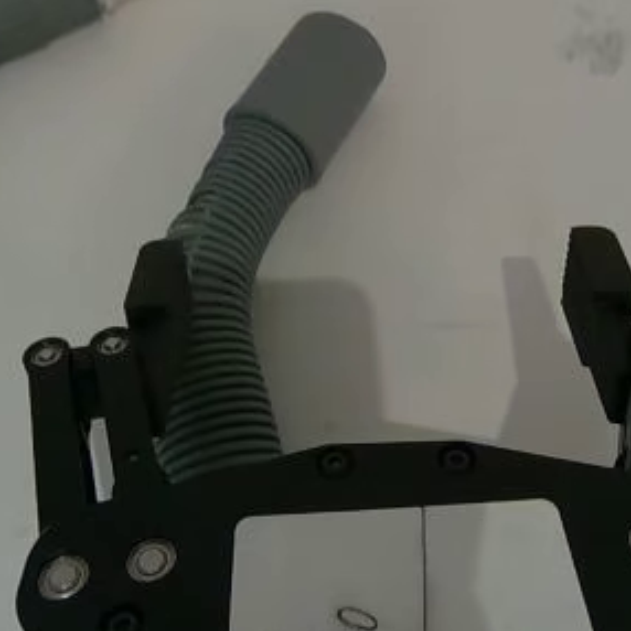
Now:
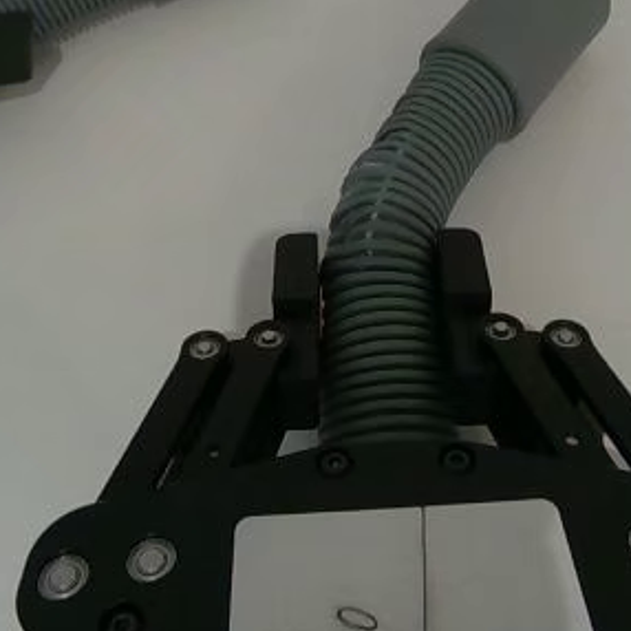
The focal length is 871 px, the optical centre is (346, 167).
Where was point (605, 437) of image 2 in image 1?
on the gripper
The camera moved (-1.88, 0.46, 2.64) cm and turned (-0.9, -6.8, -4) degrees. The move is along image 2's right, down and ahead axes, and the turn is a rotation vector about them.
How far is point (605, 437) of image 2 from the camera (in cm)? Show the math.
Same point in image 1: it moves with the camera, so can't triangulate
Depth ≈ 13.3 cm
